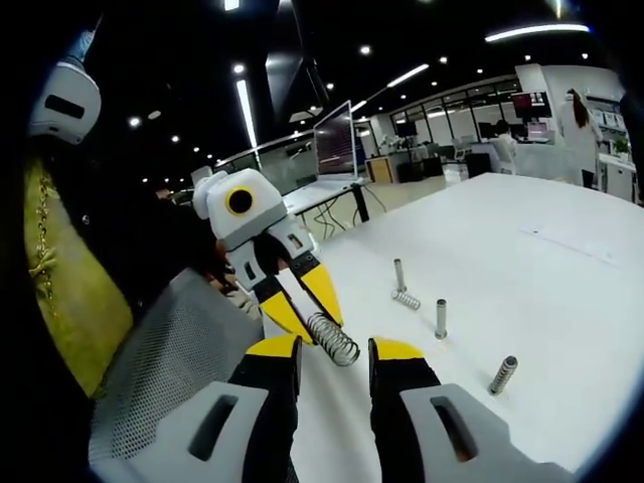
point column 169, row 308 camera range: 0.217 m.
point column 258, row 72/point column 395, row 186 farther from lens: Point column 395, row 186.
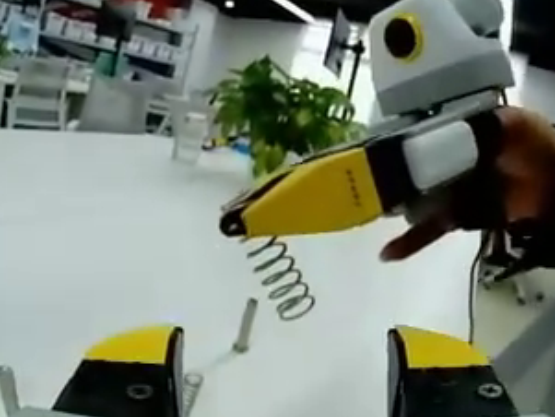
point column 113, row 357 camera range: 0.091 m.
point column 37, row 218/point column 316, row 375 farther from lens: Point column 37, row 218.
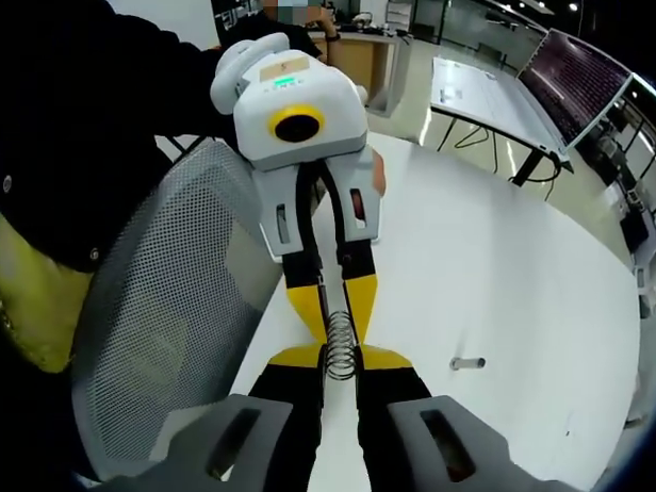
point column 438, row 125 camera range: 1.706 m.
point column 473, row 76/point column 200, row 388 farther from lens: Point column 473, row 76.
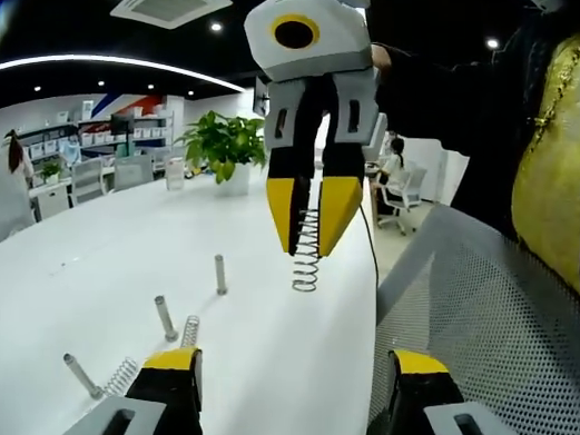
point column 495, row 272 camera range: 0.151 m.
point column 381, row 124/point column 198, row 292 farther from lens: Point column 198, row 292.
